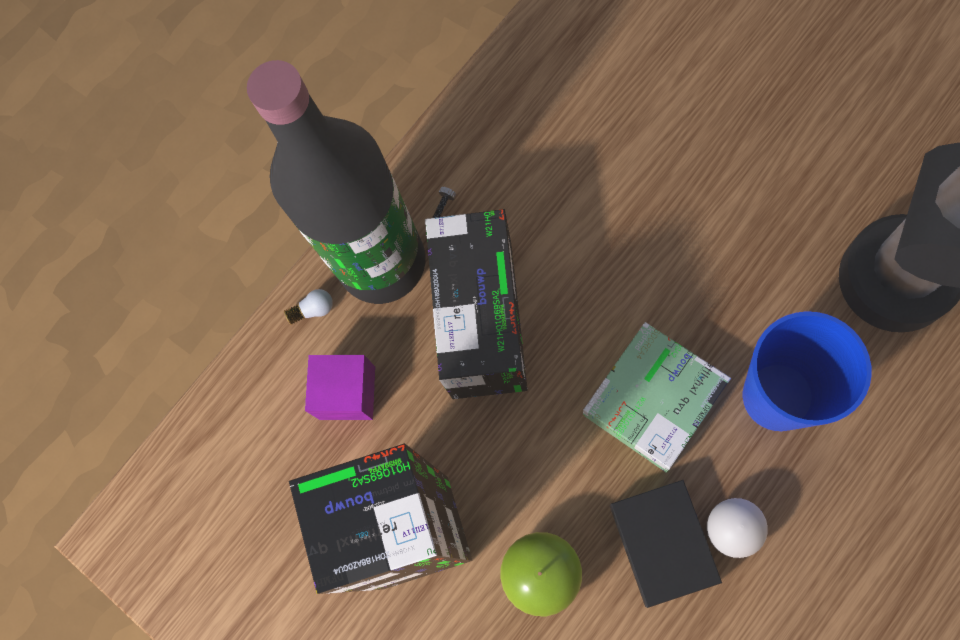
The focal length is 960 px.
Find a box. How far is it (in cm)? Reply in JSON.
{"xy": [656, 396], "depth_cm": 73.2}
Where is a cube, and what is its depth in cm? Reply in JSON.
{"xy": [340, 387], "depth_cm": 74.1}
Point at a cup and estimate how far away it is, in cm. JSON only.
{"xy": [806, 373], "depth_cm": 74.1}
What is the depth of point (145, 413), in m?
1.656
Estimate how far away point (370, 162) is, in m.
0.616
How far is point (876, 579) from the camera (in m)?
0.711
